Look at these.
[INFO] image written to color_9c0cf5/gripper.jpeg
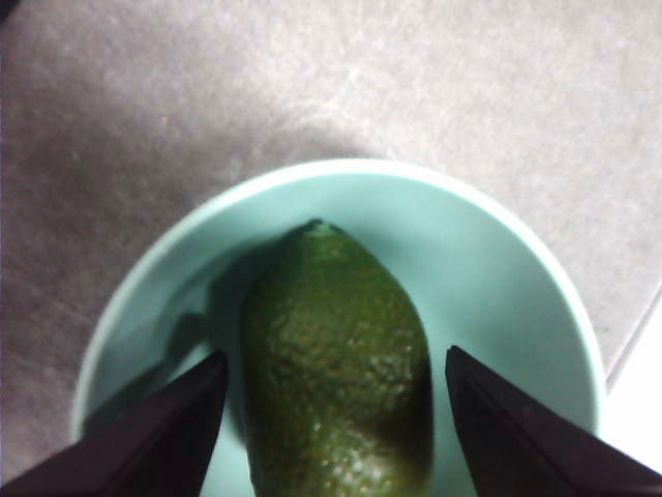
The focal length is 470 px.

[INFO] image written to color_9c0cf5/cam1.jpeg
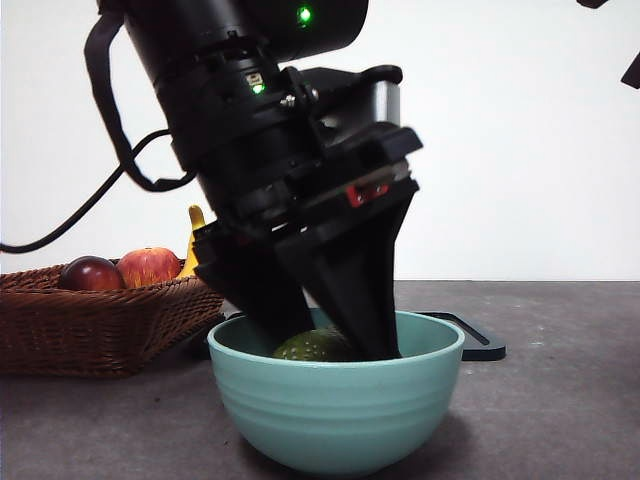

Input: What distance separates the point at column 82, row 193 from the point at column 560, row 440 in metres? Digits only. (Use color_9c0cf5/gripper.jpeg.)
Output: 0.148
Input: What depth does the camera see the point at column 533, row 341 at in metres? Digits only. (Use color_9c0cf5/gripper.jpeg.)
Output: 0.130
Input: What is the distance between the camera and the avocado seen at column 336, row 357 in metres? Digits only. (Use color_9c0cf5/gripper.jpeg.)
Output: 0.102
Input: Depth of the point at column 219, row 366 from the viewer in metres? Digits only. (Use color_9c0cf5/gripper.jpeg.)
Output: 0.114
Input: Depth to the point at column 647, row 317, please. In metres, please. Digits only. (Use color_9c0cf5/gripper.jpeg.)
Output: 0.187
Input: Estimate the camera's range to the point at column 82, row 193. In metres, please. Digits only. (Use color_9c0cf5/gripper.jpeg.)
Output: 0.151
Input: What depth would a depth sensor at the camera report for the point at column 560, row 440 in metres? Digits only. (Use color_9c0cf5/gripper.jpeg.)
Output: 0.078
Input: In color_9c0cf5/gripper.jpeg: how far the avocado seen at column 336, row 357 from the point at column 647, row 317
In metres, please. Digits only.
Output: 0.150
